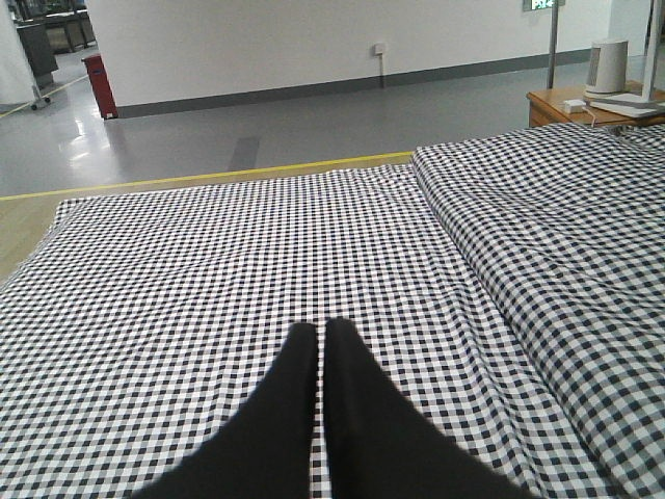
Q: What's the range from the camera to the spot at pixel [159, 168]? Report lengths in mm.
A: 3309 mm
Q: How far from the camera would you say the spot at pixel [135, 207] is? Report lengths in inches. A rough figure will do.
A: 57 in
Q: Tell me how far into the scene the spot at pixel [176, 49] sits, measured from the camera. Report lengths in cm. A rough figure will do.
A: 439 cm
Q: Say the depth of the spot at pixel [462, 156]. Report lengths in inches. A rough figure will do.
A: 51 in
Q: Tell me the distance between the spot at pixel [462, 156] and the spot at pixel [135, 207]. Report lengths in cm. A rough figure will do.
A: 90 cm
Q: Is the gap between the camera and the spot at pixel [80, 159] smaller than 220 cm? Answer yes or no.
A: no
